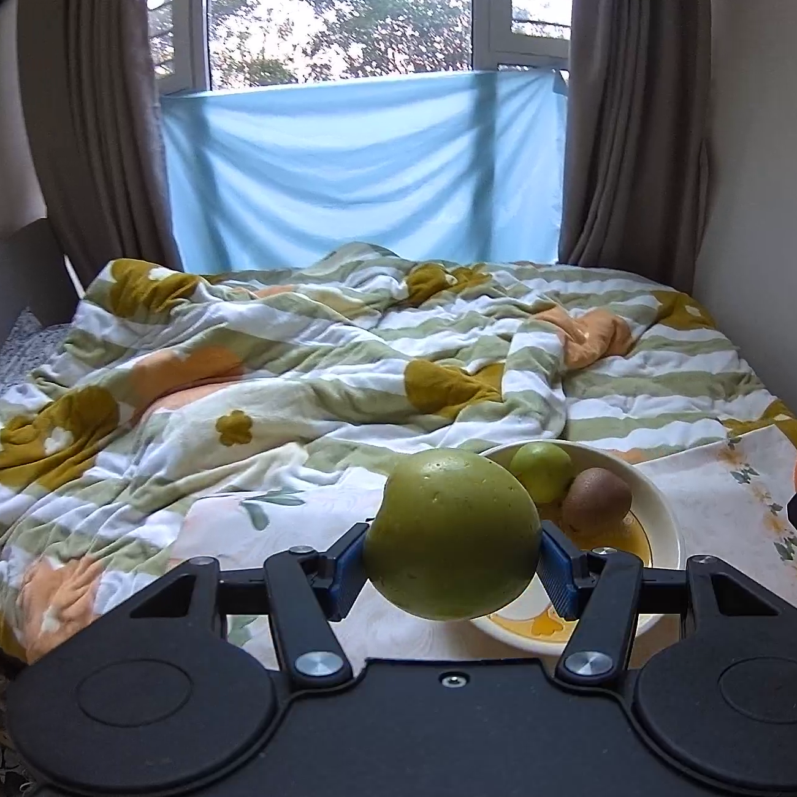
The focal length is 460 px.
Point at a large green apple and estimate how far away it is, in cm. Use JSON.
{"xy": [453, 532], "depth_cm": 11.5}
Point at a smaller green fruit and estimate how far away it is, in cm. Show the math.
Pixel: (544, 471)
Endpoints: (524, 445), (564, 494)
Apparent size = √((564 − 524)² + (494 − 445)²) = 63 px
True size ≈ 5.0 cm
Depth = focal length × true size / apparent size = 460 × 5.0 / 63 = 36.5 cm
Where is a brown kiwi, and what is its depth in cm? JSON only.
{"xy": [596, 500], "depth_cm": 33.1}
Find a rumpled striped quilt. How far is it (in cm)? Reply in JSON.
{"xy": [332, 368], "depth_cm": 78.9}
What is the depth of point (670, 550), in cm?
31.0
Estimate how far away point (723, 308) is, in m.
1.12
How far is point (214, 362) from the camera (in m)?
0.77
